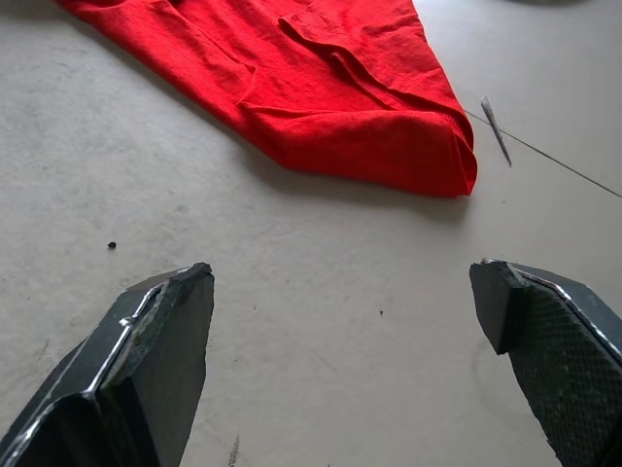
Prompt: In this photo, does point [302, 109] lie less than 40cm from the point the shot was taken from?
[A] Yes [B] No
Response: [A]

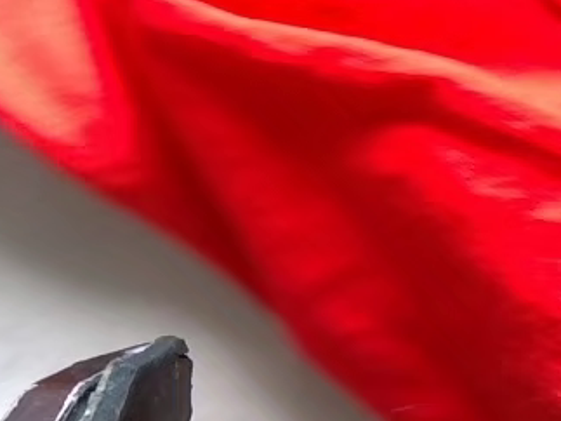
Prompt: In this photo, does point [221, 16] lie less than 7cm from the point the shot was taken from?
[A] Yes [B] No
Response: [B]

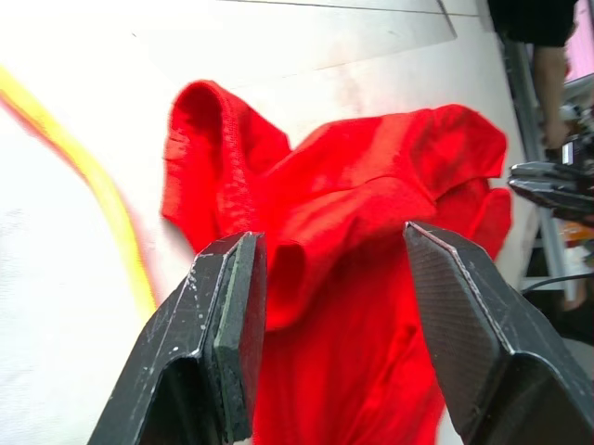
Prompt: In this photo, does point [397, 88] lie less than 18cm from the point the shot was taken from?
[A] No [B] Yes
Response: [A]

